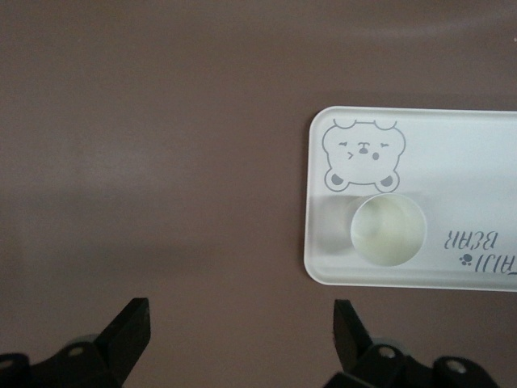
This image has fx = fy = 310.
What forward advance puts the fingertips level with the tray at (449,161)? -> Roughly 23.2 centimetres
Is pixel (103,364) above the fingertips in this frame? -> No
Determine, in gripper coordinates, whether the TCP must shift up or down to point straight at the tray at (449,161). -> Up
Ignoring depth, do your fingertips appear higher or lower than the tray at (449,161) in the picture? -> Lower
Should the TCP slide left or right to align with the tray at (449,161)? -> Right
